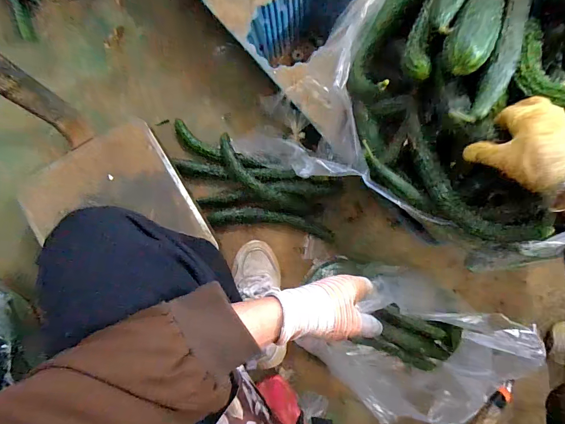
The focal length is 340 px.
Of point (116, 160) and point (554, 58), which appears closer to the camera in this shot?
point (554, 58)

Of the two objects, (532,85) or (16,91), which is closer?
(532,85)

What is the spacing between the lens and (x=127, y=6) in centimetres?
80.9

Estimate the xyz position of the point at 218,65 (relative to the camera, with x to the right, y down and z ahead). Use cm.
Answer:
(-15.3, -35.0, 81.0)

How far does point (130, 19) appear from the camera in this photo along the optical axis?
80.6 cm

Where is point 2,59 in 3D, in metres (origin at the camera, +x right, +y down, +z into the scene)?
(-0.441, -0.240, 0.522)

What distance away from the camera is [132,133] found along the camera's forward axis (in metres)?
0.68

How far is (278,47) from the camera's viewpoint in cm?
76.6

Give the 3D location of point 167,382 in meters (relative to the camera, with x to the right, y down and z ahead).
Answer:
(-0.097, 0.144, 0.277)

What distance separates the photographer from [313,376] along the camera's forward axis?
72.3cm

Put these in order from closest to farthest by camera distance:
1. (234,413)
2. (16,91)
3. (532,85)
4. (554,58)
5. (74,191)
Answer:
(234,413) → (532,85) → (554,58) → (16,91) → (74,191)

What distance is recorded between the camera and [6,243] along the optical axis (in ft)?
2.77

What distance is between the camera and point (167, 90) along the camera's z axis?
803 millimetres

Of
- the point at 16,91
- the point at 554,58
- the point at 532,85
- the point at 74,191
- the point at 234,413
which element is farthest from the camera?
the point at 74,191

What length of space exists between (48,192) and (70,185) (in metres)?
0.05

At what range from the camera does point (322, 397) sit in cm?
71.7

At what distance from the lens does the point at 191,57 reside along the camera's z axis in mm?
813

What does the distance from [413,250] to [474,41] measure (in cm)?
50.3

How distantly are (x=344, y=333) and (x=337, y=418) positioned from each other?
502 mm

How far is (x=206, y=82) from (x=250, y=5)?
21.2 centimetres

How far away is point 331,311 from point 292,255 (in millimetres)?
432

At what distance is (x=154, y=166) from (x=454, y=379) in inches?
25.32

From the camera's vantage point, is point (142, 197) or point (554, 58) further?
point (142, 197)
